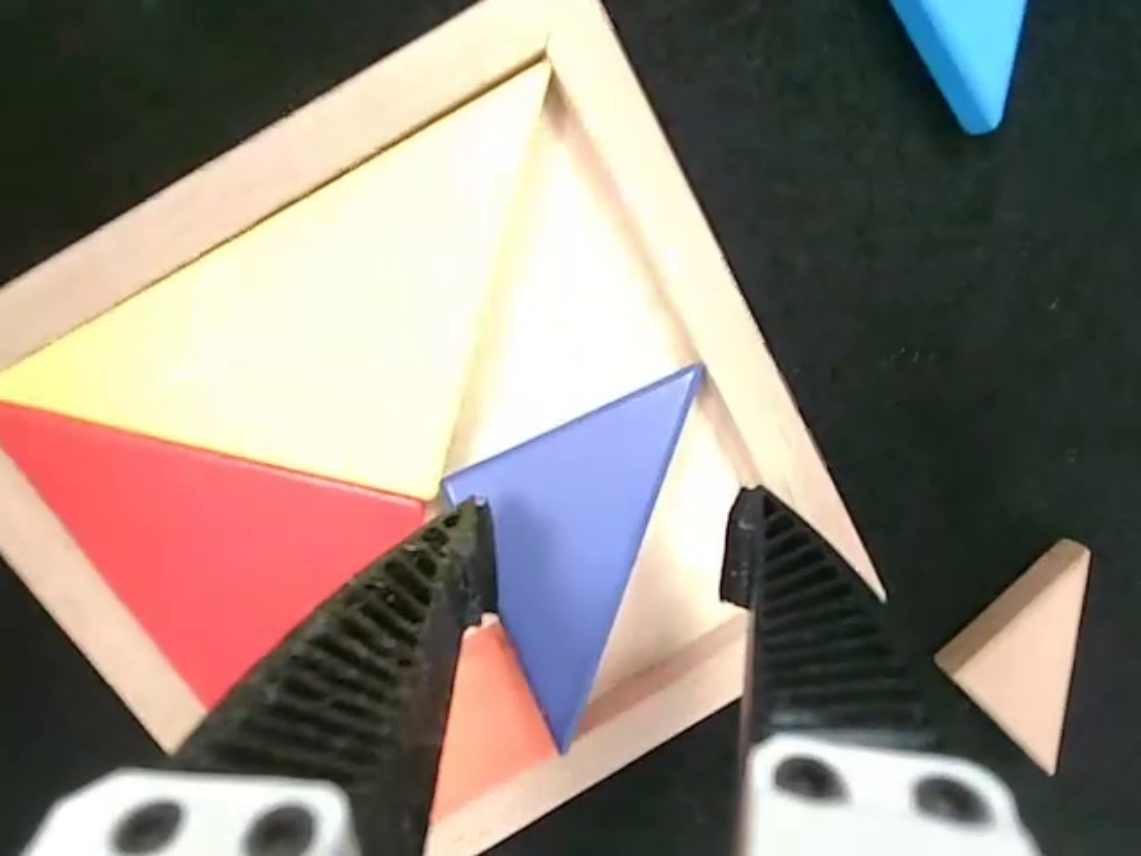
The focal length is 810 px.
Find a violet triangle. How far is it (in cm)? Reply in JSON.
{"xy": [580, 537], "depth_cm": 14.4}
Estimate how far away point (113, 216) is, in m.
0.129
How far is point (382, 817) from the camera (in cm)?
8.0
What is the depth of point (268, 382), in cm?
13.5
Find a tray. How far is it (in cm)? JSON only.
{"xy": [714, 321], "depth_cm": 14.6}
